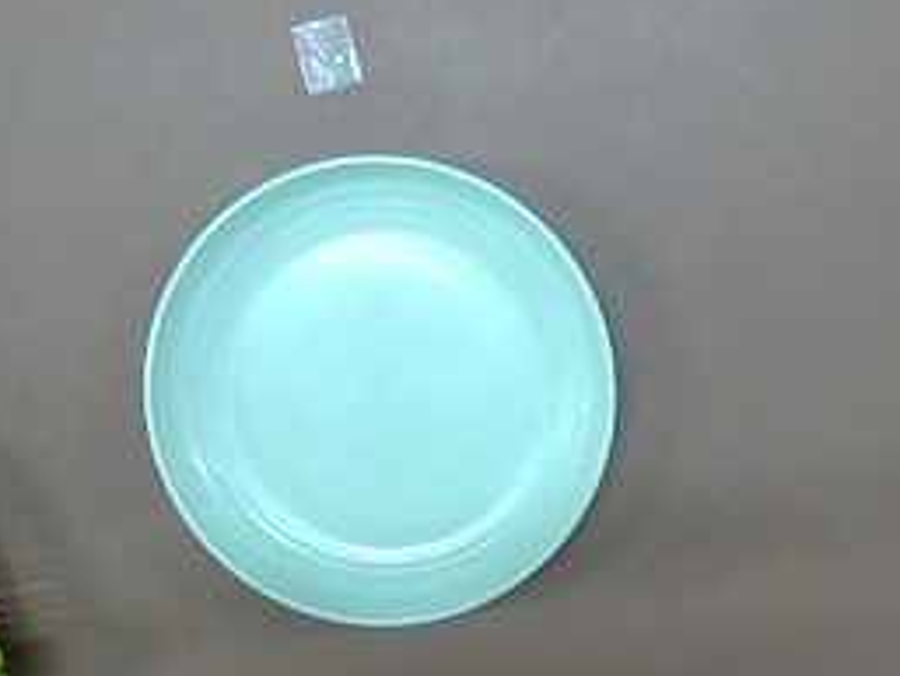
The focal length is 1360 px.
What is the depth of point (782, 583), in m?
0.597
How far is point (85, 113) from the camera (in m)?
0.579
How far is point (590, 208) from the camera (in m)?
0.580
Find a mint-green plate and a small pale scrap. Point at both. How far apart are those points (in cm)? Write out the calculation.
Mint-green plate: at (383, 390), depth ≈ 58.5 cm
Small pale scrap: at (327, 40), depth ≈ 57.4 cm
Offset in the image plane ≈ 15.0 cm
Depth offset = 58.5 - 57.4 = 1.1 cm
Straight-line distance = √(offset in the image plane² + depth offset²) = √(15.0² + 1.1²) = 15.0 cm
